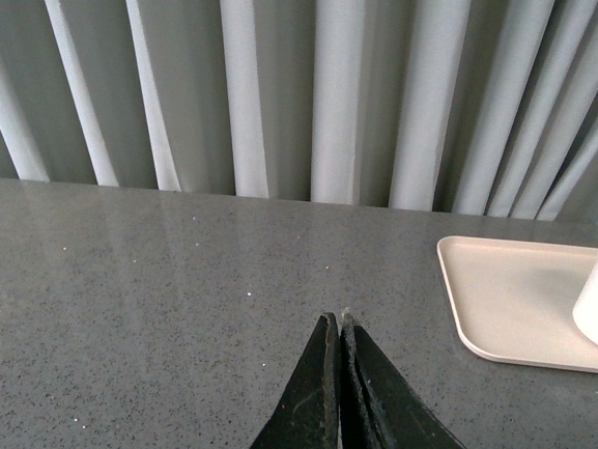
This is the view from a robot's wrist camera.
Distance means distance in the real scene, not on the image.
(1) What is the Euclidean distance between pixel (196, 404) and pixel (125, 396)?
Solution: The estimated distance from pixel (125, 396) to pixel (196, 404) is 65 mm.
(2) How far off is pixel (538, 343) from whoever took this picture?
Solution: The distance from the camera to pixel (538, 343) comes out to 422 mm.
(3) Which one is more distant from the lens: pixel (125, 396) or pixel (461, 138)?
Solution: Between pixel (125, 396) and pixel (461, 138), the one lying at greater depth is pixel (461, 138).
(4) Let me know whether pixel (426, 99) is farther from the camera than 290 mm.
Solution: yes
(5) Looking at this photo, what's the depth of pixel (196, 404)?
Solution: The distance from the camera to pixel (196, 404) is 352 mm.
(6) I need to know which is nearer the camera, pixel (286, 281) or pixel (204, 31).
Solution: In the depth comparison of pixel (286, 281) and pixel (204, 31), the closer one is pixel (286, 281).
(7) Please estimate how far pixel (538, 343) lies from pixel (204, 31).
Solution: Straight-line distance, pixel (538, 343) to pixel (204, 31): 579 mm.
